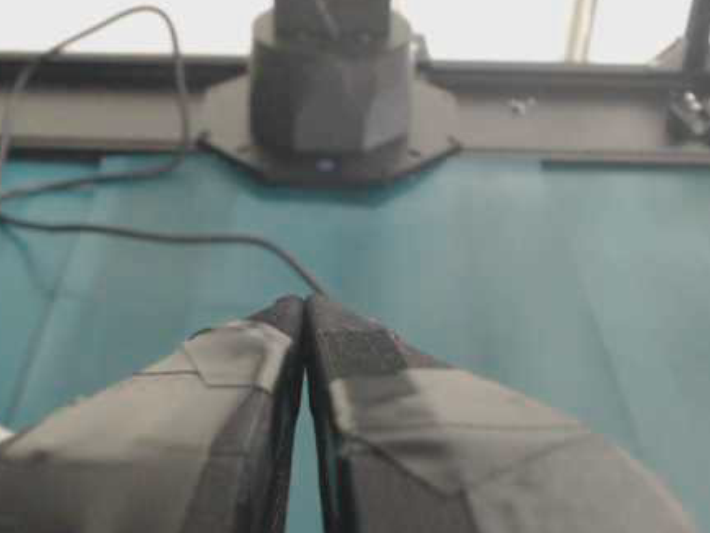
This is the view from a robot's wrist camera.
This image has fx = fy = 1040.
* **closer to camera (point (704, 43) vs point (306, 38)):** point (306, 38)
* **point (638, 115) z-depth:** 89cm
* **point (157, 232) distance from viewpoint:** 70cm
